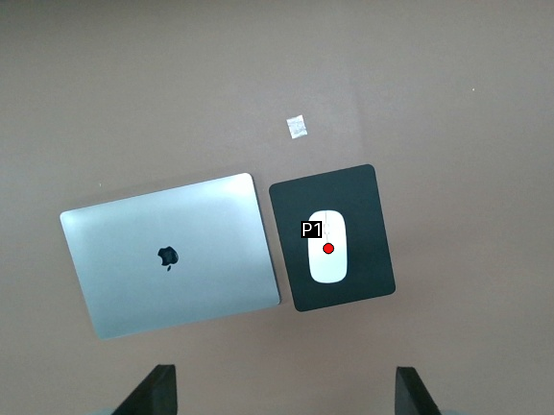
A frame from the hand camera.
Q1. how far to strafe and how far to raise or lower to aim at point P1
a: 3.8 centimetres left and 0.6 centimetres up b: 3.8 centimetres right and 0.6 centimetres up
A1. b

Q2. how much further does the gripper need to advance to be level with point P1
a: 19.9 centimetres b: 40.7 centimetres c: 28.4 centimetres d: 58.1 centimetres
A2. b

